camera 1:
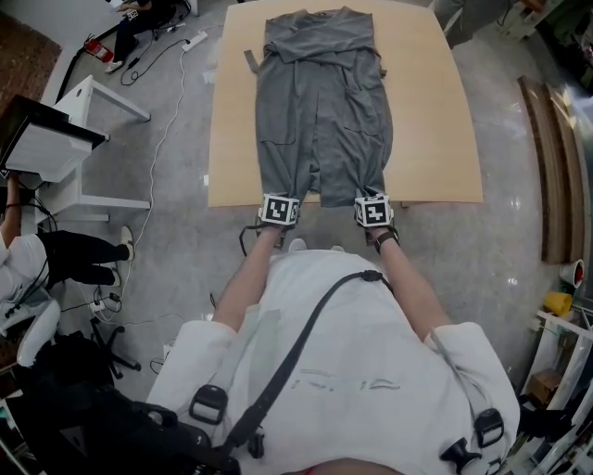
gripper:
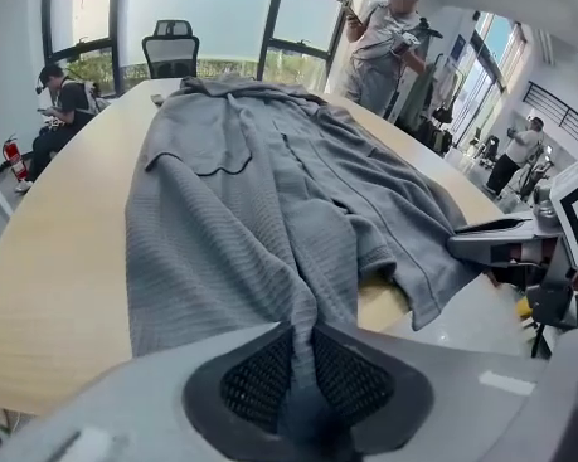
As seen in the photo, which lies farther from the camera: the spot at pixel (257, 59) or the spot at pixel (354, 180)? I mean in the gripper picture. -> The spot at pixel (257, 59)
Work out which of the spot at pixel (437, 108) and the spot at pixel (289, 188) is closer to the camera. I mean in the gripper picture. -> The spot at pixel (289, 188)
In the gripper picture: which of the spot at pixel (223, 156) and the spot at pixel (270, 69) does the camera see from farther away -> The spot at pixel (270, 69)
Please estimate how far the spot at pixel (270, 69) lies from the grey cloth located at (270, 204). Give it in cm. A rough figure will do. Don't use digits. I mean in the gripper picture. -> Two hundred sixty-one centimetres
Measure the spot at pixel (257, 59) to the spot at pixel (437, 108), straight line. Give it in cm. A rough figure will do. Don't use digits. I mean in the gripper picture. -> Two hundred seventy-seven centimetres
